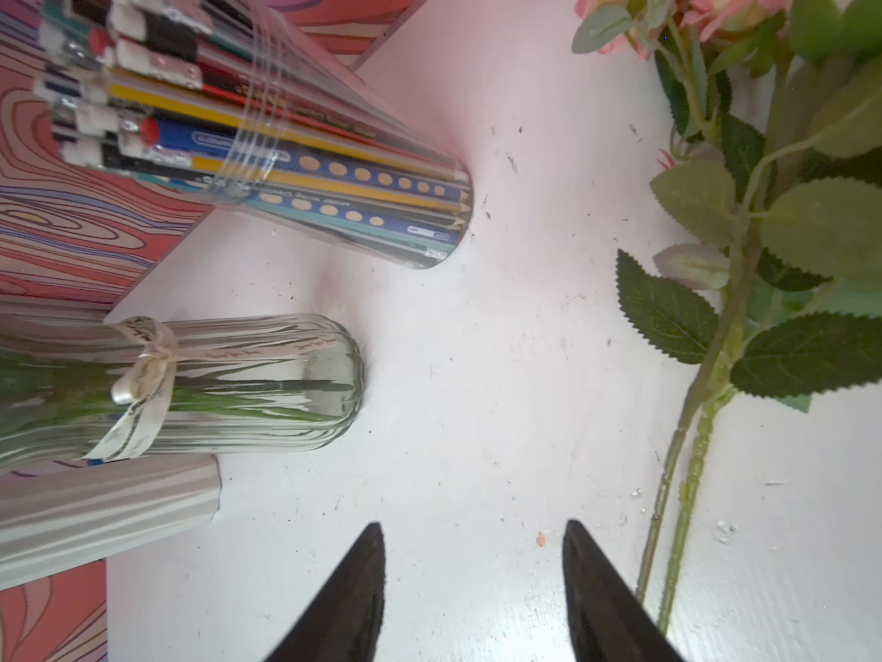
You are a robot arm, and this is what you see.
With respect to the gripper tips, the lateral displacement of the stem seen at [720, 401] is 110 mm to the right.
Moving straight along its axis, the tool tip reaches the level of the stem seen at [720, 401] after 75 mm.
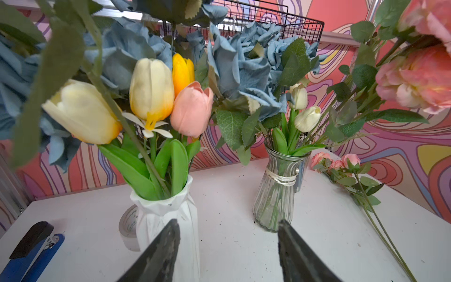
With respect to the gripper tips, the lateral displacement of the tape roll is 229 mm to the left.
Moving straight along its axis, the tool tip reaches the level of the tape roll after 189 mm.
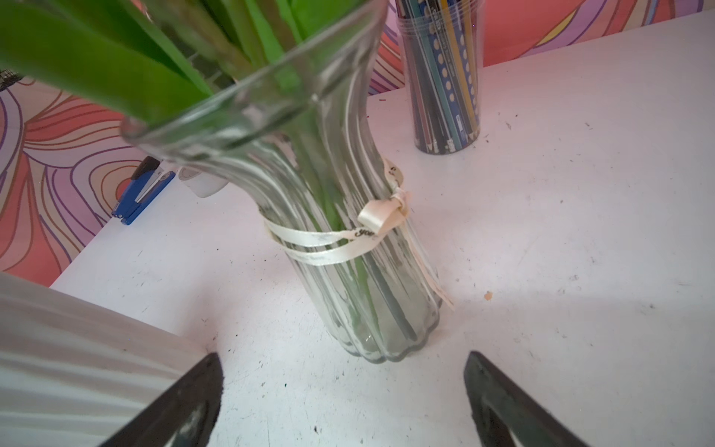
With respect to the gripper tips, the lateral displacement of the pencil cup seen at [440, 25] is 87 mm to the right.
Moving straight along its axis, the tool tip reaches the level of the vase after 28 mm.
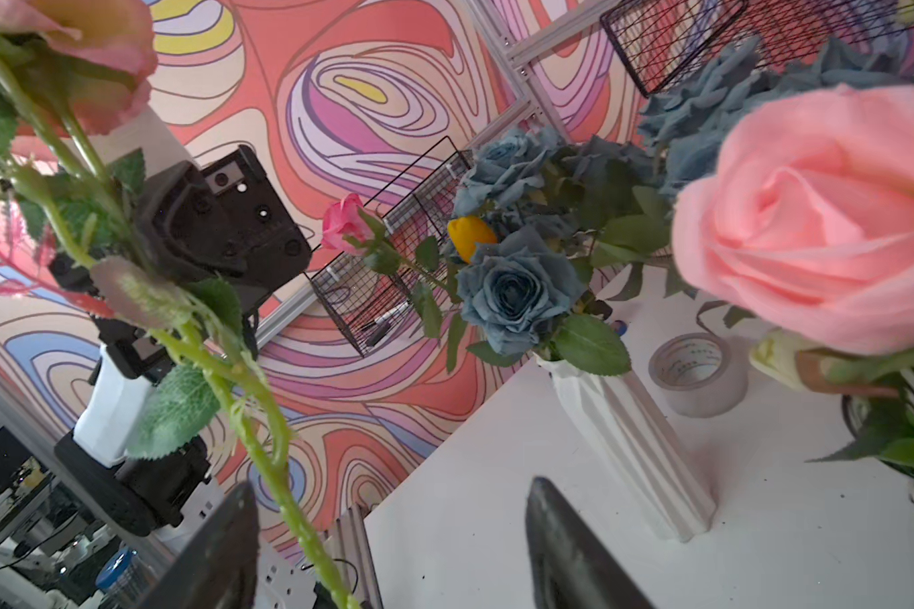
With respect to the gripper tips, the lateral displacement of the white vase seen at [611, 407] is 210 mm to the right.
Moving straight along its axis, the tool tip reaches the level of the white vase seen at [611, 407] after 268 mm.
